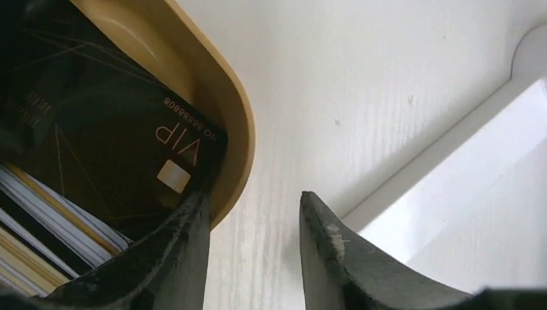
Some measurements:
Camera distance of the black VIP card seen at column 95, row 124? 14.3 cm.
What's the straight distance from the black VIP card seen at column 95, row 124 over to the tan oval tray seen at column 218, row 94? 4.4 cm.
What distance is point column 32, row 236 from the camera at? 13.6 cm.
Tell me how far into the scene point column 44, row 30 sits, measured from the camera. 13.4 cm.
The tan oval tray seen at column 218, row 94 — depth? 16.2 cm.
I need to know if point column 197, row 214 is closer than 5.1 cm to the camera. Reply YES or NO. NO.
